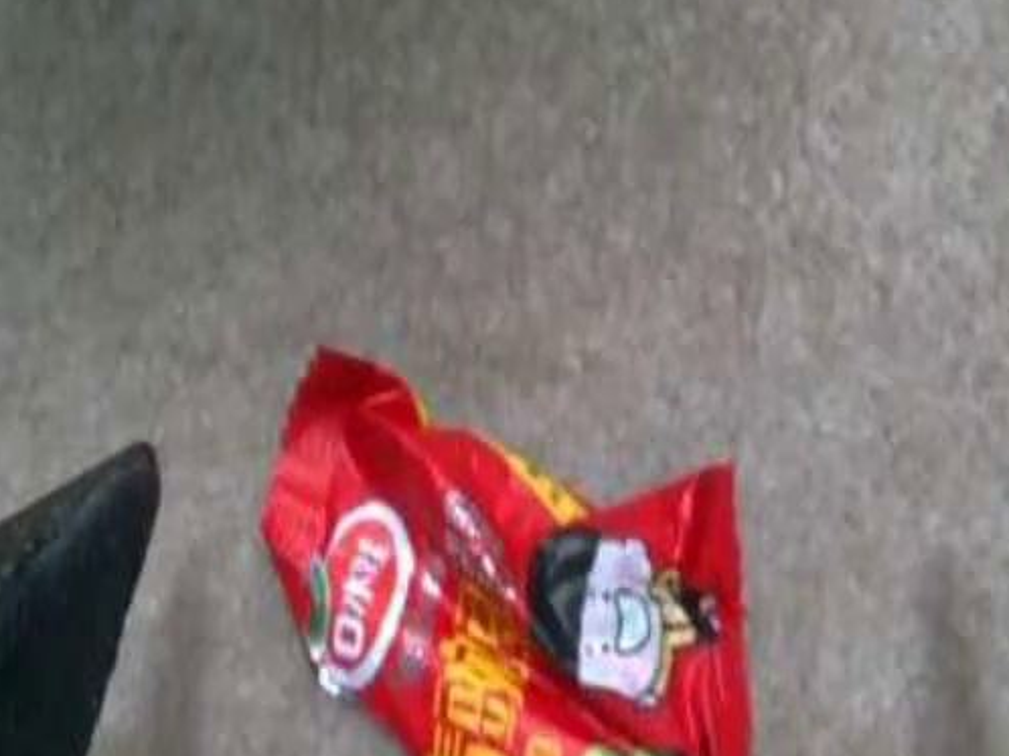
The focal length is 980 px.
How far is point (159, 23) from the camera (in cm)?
16.0
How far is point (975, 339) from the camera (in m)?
0.15
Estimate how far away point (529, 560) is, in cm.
13.1
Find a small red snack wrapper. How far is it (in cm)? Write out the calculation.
Location: (527, 661)
Edges: (288, 603), (750, 739)
Size in pixels = √((750 − 288)² + (739 − 603)²) = 482 px
True size ≈ 6.5 cm
Depth = focal length × true size / size in pixels = 980 × 6.5 / 482 = 13.2 cm
